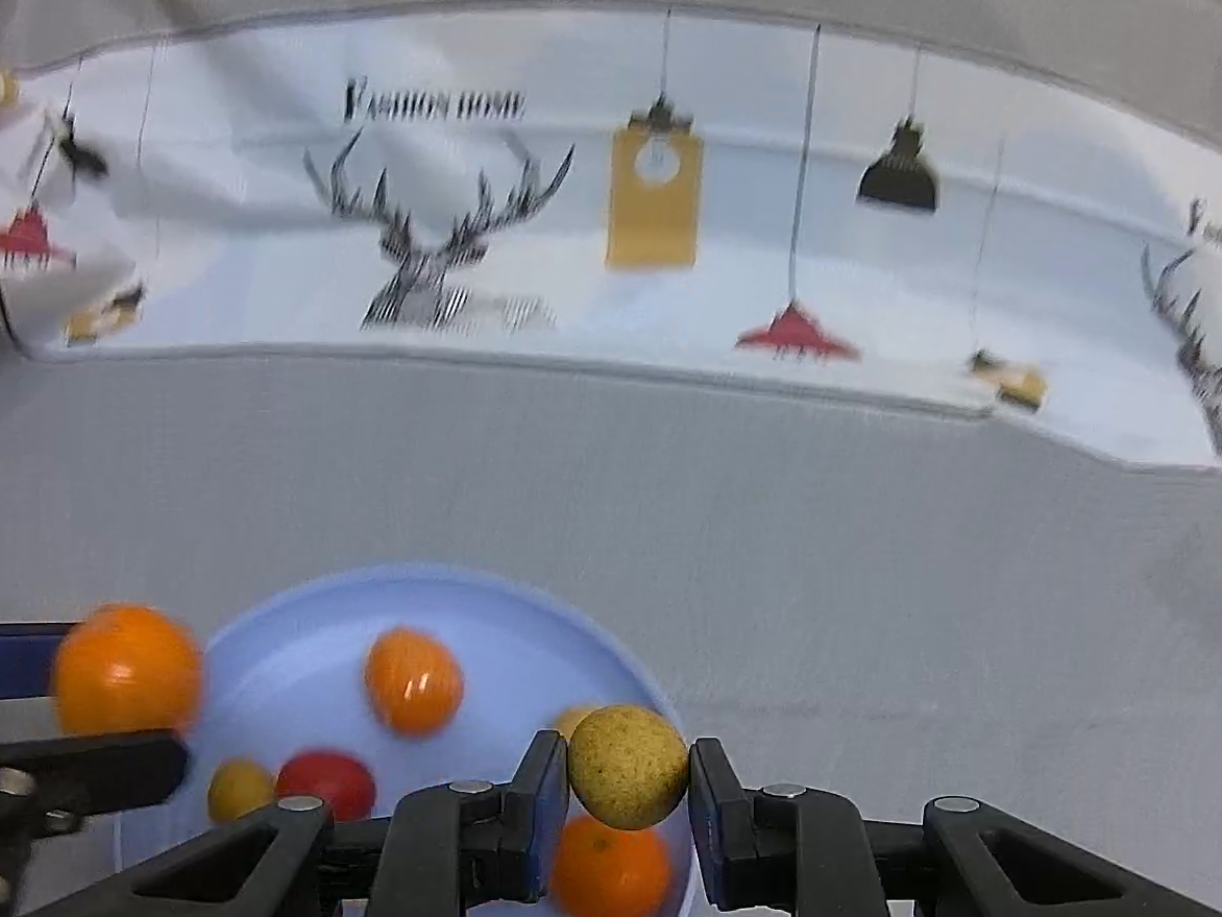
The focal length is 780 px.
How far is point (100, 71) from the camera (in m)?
0.394
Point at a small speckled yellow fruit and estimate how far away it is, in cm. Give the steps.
Location: (628, 758)
Edges: (628, 705), (628, 829)
Apparent size = 829 - 705 = 124 px
Physical size: about 2.3 cm
Distance from the camera = focal length * physical size / apparent size = 780 * 2.3 / 124 = 14.5 cm
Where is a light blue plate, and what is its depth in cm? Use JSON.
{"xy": [280, 689], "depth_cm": 28.2}
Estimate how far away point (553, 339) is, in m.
0.459
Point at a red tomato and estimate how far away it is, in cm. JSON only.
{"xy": [344, 782], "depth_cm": 23.9}
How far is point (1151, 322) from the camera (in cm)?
49.4
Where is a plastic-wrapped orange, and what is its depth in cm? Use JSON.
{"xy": [129, 670], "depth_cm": 14.3}
